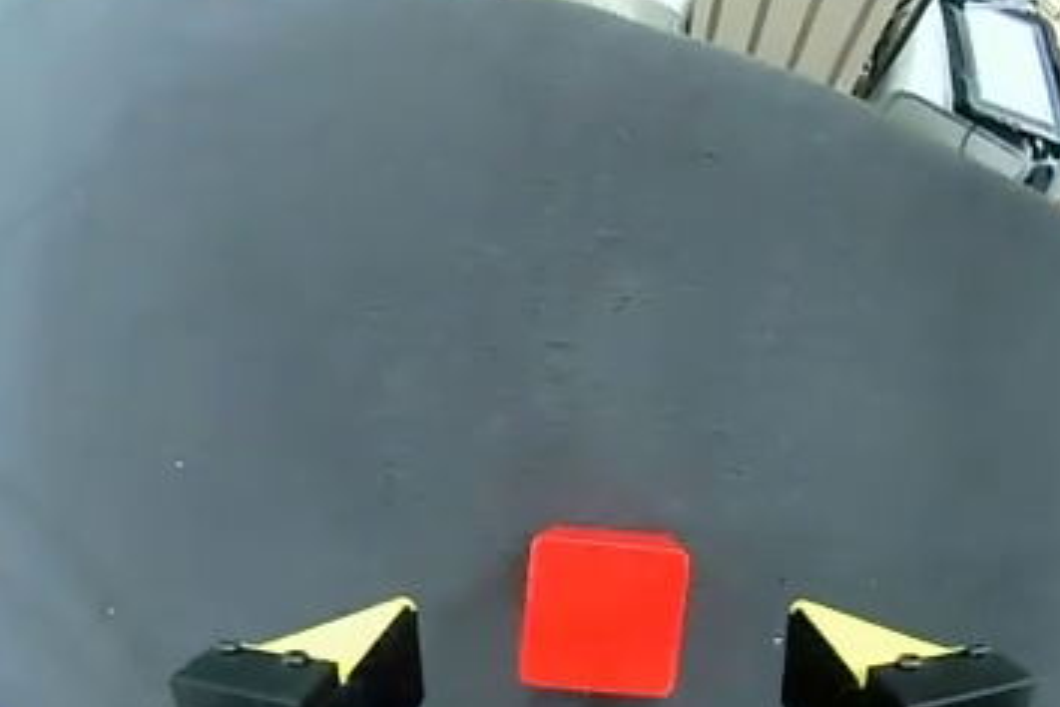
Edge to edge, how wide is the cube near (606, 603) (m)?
0.030 m
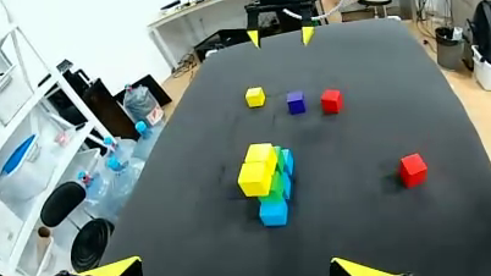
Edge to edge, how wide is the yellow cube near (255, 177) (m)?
0.040 m
